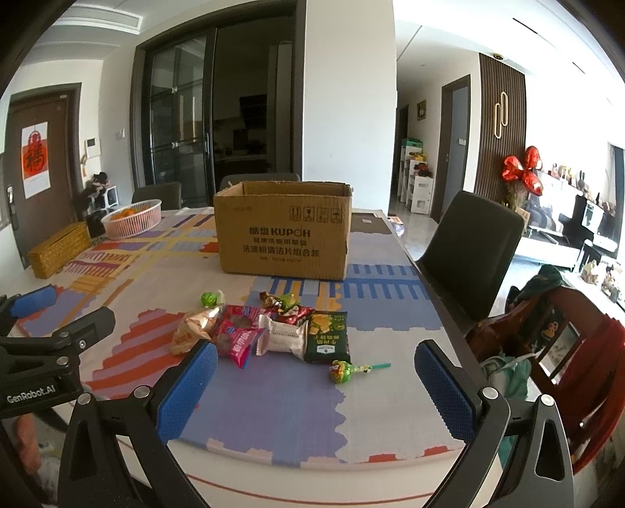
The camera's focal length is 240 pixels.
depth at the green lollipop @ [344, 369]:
0.24 m
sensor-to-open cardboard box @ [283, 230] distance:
0.38 m
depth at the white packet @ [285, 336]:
0.27 m
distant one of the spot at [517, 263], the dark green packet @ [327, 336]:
the spot at [517, 263]
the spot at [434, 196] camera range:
3.28 m
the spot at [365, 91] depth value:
1.21 m
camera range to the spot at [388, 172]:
1.47 m
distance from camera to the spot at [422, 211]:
3.50 m
